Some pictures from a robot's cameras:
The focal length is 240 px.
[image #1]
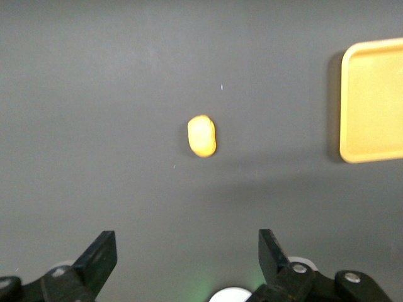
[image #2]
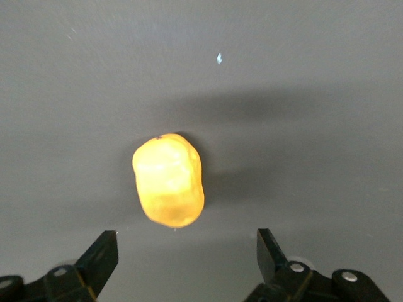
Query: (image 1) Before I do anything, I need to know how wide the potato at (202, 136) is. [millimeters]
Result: Close to 64 mm.
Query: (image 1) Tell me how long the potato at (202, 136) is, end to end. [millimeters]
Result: close to 96 mm
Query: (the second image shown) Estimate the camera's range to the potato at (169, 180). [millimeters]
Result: Its depth is about 213 mm.
